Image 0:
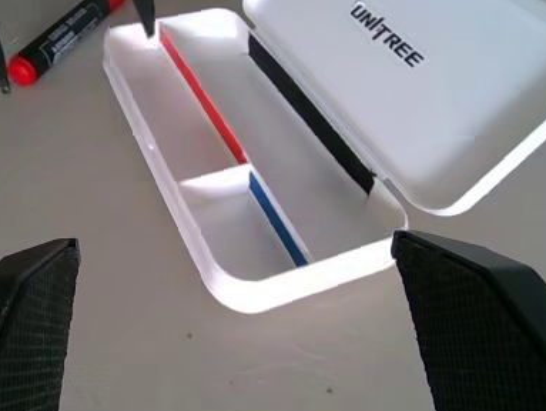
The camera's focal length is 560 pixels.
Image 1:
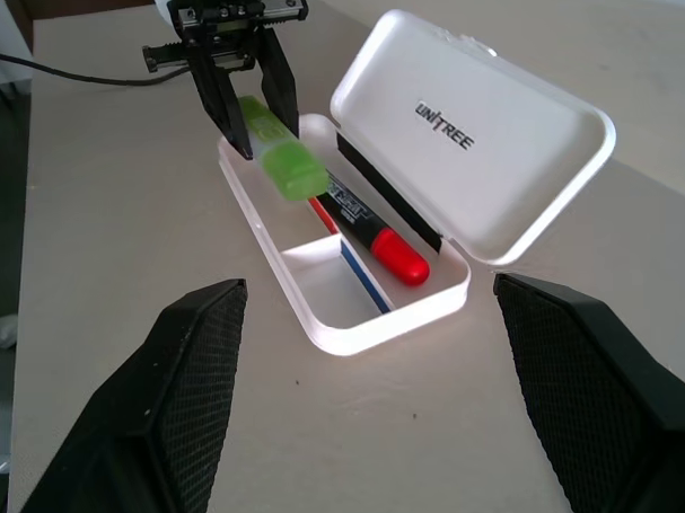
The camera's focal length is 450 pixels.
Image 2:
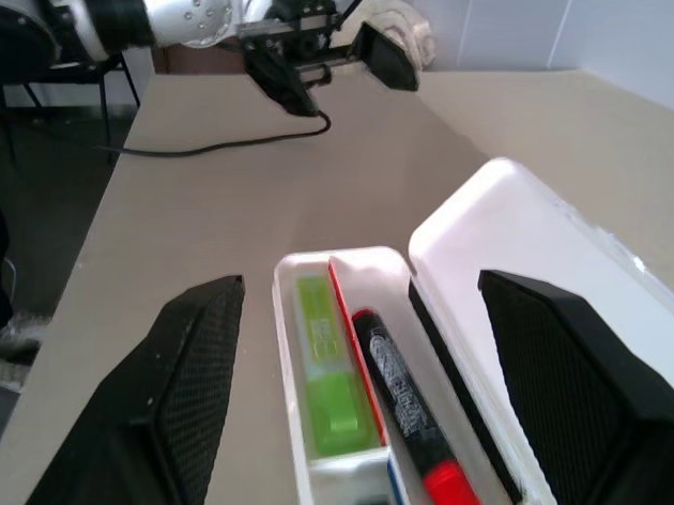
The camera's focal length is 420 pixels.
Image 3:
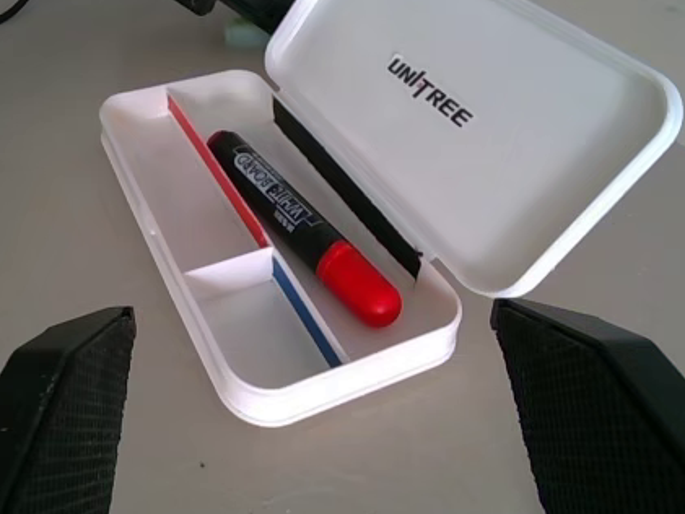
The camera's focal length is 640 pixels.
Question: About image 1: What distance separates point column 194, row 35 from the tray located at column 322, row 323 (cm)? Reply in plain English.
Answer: Somewhere around 17.9 cm.

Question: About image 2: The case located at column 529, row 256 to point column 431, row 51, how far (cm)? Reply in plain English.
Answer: My estimate is 108.1 cm.

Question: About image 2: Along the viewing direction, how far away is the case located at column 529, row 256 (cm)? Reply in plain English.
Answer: It's roughly 21.3 cm from the lens.

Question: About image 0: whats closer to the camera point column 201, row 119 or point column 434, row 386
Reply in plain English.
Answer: Point column 434, row 386 is nearer.

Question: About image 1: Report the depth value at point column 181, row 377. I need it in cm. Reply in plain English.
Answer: It's roughly 6.4 cm from the lens.

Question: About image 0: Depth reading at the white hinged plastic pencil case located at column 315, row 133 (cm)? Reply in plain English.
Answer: Looks like 28.8 cm.

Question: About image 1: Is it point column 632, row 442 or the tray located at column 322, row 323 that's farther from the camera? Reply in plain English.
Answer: The tray located at column 322, row 323 is further away.

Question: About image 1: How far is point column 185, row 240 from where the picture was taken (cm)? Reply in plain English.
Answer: 26.9 cm.

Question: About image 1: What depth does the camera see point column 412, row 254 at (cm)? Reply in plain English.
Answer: About 23.3 cm from the camera.

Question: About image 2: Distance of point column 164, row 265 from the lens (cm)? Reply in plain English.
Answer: It's about 28.9 cm away.

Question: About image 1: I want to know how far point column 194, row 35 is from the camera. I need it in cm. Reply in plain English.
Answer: Roughly 24.9 cm from the viewpoint.

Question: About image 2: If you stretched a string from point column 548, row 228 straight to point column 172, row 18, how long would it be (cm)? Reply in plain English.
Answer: 29.4 cm or so.

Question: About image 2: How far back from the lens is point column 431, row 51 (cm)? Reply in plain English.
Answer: I'd estimate 113.5 cm.

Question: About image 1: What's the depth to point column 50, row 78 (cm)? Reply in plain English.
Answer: Around 44.0 cm.

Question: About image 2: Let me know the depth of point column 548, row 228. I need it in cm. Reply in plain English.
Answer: I'd estimate 21.0 cm.

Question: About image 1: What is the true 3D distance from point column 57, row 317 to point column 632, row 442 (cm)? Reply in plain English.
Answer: approx 25.8 cm

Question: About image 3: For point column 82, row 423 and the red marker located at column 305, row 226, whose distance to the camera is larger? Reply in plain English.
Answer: The red marker located at column 305, row 226 is deeper.

